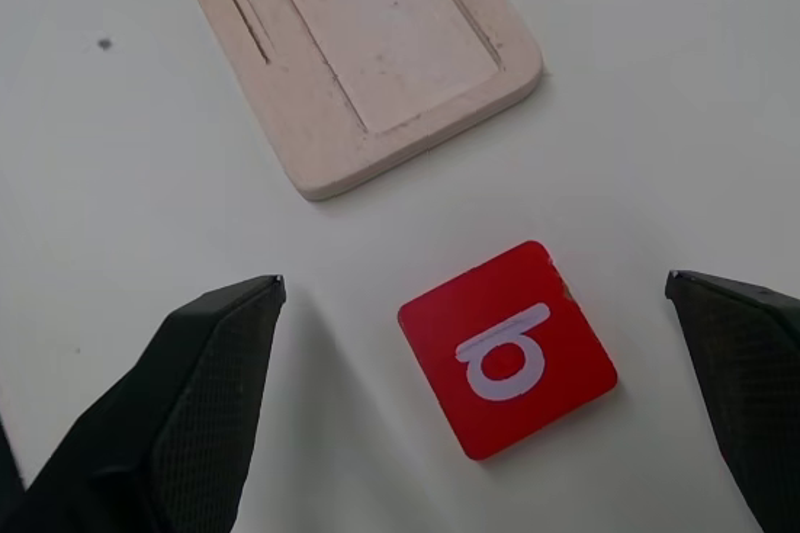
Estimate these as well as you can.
Teleop here, how wide is the red block so I can set the jaws? [cm] Roughly is fine. Spell it out.
Three centimetres
What's the camera's distance to the red block? [cm] Roughly is fine. Spell it out.
Ten centimetres
